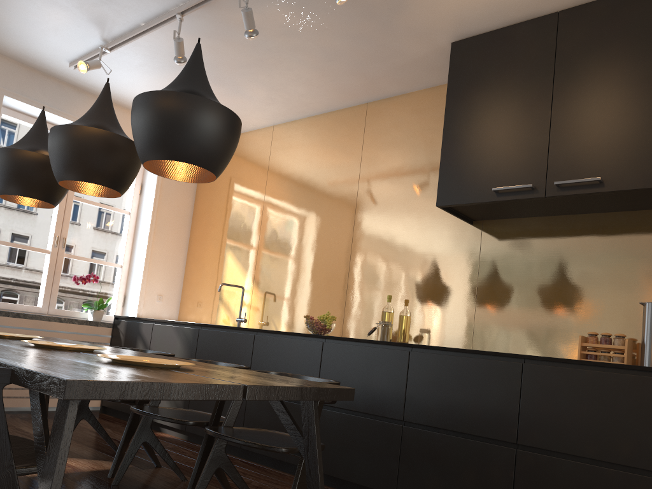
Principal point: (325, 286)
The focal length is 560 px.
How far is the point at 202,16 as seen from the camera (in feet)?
11.7

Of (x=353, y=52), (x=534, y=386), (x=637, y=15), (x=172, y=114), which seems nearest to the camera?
(x=172, y=114)

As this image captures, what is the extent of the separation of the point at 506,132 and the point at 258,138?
276 centimetres

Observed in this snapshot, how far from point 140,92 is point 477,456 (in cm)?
398

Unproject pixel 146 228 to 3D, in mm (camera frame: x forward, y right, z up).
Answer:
(5456, -1737, 568)

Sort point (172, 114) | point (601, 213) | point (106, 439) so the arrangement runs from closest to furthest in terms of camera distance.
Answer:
point (172, 114) → point (601, 213) → point (106, 439)

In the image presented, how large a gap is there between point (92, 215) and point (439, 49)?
51.3 m

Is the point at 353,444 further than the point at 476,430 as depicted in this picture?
Yes

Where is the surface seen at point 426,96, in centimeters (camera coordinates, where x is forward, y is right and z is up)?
(415, 74, 140)

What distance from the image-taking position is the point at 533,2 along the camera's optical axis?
3048 millimetres

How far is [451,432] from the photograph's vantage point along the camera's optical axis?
9.47 feet

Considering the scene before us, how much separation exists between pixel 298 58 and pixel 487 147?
154cm

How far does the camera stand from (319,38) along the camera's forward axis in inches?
144

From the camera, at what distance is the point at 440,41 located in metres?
3.53

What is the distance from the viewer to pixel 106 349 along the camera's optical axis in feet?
9.32

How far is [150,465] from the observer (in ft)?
11.0

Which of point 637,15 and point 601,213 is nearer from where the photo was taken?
point 637,15

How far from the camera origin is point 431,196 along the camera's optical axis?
13.1ft

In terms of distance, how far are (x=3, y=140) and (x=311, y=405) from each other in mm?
53258

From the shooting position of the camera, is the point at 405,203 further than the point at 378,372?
Yes

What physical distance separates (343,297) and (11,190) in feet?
7.73

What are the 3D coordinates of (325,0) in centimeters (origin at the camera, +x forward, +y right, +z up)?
(324, 0, 165)

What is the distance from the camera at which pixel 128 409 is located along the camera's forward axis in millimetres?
4763
